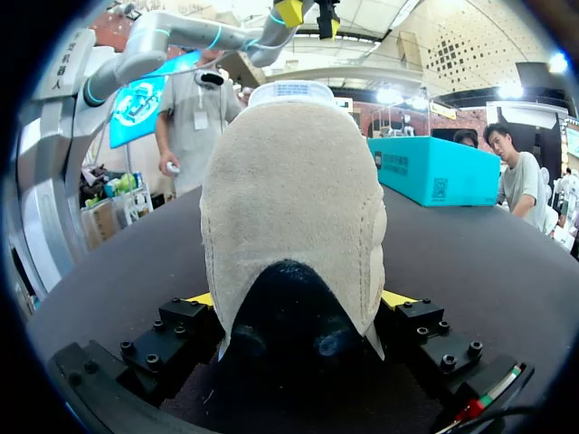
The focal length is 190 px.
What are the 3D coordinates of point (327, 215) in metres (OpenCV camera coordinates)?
(0.008, -0.002, 0.058)

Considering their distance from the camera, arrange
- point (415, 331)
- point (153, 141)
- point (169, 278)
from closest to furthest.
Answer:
point (415, 331) < point (169, 278) < point (153, 141)

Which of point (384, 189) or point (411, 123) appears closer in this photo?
point (384, 189)

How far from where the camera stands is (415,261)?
0.168m

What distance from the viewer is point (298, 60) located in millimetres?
4630

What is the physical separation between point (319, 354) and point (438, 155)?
15.20 inches

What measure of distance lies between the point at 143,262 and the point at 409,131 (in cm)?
474.8

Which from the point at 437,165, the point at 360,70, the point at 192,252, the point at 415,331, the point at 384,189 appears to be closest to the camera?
the point at 415,331

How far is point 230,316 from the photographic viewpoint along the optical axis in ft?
0.202

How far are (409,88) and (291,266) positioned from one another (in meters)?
6.837

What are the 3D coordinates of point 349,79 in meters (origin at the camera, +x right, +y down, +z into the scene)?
(1.582, -4.775, 4.880)

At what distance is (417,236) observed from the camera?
0.218 metres

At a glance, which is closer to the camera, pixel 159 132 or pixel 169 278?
pixel 169 278

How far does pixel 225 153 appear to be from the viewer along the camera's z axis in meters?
0.058

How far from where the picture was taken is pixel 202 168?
2.714 ft

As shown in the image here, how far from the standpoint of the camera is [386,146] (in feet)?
1.515

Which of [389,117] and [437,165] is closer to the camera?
[437,165]

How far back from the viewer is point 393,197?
388 millimetres

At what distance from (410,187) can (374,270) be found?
15.13 inches

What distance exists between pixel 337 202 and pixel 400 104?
6.544 meters

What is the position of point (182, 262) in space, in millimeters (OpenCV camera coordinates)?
(-137, 46, 183)

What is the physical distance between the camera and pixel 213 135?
2.719ft

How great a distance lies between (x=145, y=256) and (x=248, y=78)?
7.208m
